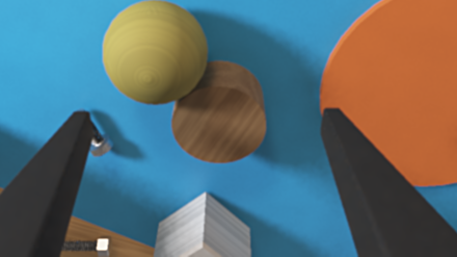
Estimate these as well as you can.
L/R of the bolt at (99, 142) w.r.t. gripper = left
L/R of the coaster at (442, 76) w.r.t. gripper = right
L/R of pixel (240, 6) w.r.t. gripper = right
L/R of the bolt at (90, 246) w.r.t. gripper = left
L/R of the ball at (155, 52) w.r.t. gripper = left
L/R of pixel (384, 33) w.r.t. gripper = right
